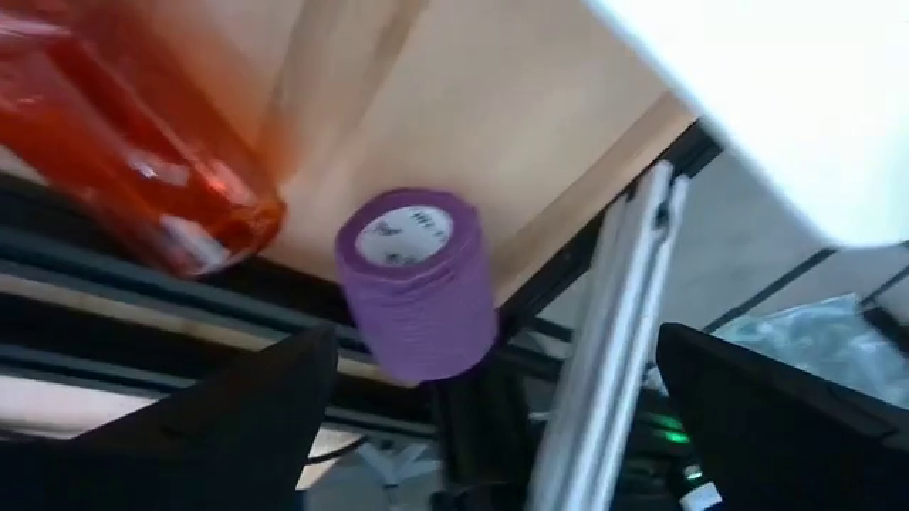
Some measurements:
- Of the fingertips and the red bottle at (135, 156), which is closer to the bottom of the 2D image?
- The fingertips are closer to the bottom edge than the red bottle at (135, 156).
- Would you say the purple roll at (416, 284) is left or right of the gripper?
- Left, no doubt.
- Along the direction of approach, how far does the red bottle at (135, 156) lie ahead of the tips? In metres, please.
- Roughly 0.018 metres.
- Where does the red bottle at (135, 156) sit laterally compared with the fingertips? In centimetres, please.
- About 9.0 centimetres to the left, I think.
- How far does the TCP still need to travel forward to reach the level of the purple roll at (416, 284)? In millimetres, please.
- Still 19 millimetres.
